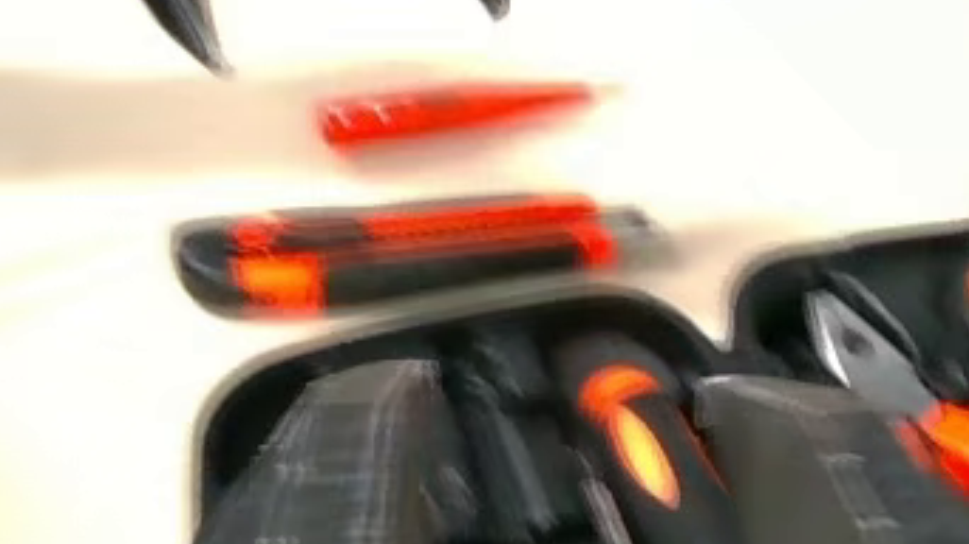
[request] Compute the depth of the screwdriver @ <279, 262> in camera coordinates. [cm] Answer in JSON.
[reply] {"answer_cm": 31.1}
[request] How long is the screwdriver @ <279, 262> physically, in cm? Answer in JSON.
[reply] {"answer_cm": 13.8}
